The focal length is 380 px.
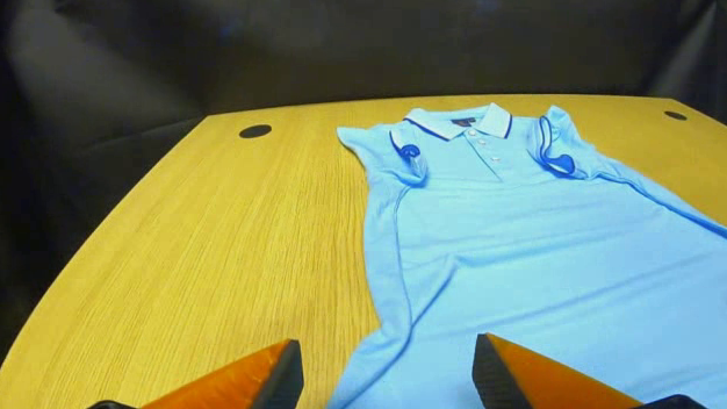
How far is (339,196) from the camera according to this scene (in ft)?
1.206

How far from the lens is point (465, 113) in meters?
0.530

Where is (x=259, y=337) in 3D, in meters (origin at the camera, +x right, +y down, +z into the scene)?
(-0.068, 0.098, 0.221)

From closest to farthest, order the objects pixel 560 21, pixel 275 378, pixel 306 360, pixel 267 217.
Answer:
pixel 275 378, pixel 306 360, pixel 267 217, pixel 560 21

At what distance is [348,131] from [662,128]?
0.538 meters

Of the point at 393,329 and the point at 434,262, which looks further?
the point at 434,262

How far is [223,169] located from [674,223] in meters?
0.516

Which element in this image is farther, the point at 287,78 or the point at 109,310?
the point at 287,78

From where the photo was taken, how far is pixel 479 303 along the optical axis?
0.761 ft

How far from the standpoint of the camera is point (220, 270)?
0.279 metres

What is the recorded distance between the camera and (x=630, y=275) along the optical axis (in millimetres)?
229

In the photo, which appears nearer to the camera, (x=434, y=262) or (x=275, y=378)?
(x=275, y=378)

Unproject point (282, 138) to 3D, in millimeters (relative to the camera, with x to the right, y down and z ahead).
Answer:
(-116, -106, 516)

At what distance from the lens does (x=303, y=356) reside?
0.208 metres

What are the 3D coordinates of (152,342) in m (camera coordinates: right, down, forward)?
(-0.147, 0.108, 0.211)

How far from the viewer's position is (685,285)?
207 millimetres

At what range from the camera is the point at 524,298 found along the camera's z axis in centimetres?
23.1

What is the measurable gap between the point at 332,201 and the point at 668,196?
0.357 m

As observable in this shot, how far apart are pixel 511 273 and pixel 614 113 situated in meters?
0.516

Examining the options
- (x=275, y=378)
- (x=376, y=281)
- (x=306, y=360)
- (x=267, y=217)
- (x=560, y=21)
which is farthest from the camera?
(x=560, y=21)

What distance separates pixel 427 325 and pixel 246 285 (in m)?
0.137

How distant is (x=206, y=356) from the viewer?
20.6 cm

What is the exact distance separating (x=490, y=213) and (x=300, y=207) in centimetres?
17.9
